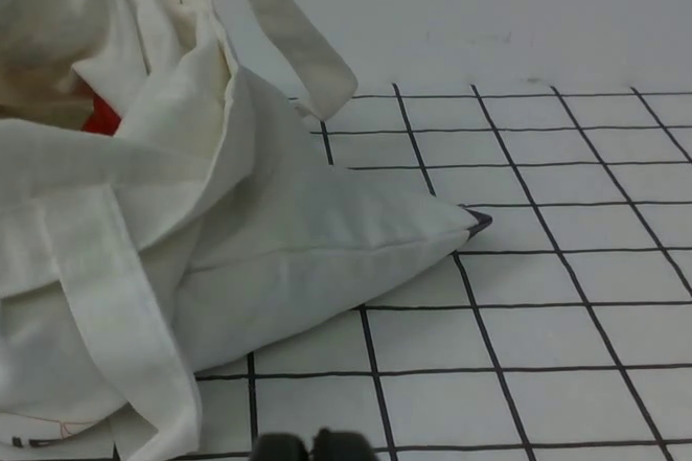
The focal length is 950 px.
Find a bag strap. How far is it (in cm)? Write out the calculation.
Pixel: (122, 325)
Opposite edges: (76, 189), (173, 457)
Apparent span = sqrt((173 - 76)^2 + (457 - 189)^2) = 285 px
Physical span ≈ 9.5 cm
Distance from the camera = focal length * physical span / apparent span = 950 * 9.5 / 285 = 31.7 cm
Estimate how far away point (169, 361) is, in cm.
29.6
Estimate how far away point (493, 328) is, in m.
0.390
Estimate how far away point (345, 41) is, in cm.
53.6
